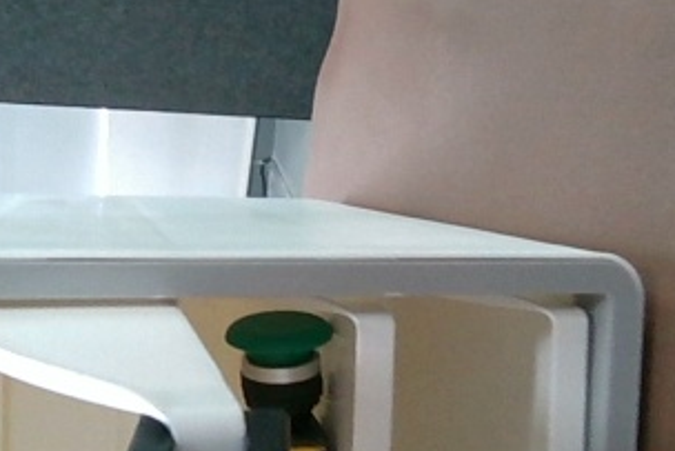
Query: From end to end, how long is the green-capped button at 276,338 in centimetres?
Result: Around 3.6 centimetres.
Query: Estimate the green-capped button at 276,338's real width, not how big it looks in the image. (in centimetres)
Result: Around 2.0 centimetres.
